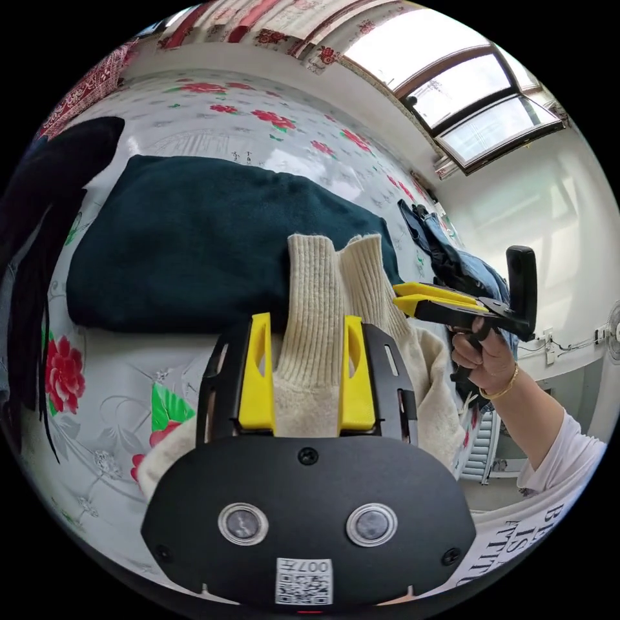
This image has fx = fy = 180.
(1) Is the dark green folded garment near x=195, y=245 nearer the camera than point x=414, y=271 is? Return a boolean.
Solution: true
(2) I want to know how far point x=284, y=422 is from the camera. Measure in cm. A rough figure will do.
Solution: Its depth is about 13 cm.
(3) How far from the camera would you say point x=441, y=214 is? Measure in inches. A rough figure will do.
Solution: Somewhere near 46 in.
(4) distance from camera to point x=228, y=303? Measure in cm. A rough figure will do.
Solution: It's about 14 cm away.
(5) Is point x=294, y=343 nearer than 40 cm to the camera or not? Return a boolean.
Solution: true
